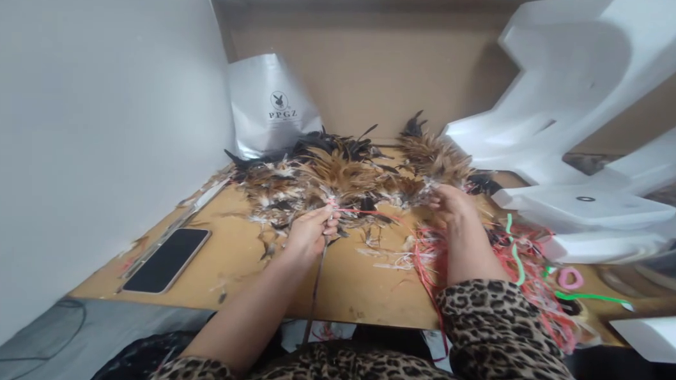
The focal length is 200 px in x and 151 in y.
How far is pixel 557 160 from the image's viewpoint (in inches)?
23.27

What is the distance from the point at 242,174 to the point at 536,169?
89.3 cm

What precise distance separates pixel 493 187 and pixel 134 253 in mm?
906

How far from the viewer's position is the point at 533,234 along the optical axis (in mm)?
429

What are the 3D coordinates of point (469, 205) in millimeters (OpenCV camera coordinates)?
(233, 37, 359)

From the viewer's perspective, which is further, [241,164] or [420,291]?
[241,164]

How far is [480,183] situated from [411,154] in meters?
0.237

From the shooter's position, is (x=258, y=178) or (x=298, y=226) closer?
(x=298, y=226)

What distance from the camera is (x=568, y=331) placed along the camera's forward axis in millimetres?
287

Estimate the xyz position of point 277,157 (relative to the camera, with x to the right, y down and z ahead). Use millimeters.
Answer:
(-200, -143, 674)

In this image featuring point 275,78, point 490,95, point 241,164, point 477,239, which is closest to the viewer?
point 477,239

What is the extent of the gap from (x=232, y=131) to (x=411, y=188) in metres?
0.575

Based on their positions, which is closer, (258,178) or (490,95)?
(258,178)

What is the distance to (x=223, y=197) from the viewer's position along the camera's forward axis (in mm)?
553

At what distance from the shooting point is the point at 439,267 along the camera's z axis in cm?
37.7

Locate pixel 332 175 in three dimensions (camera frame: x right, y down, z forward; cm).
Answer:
(-1.0, -3.1, 33.6)

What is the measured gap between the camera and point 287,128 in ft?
2.007

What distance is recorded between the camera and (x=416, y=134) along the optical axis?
77.3cm

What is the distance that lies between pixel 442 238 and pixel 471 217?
107 mm

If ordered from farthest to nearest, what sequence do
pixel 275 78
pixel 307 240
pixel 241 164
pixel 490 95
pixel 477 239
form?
pixel 490 95 → pixel 241 164 → pixel 275 78 → pixel 477 239 → pixel 307 240

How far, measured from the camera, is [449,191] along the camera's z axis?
0.387 metres

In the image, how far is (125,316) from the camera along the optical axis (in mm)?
818

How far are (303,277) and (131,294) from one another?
0.315 metres
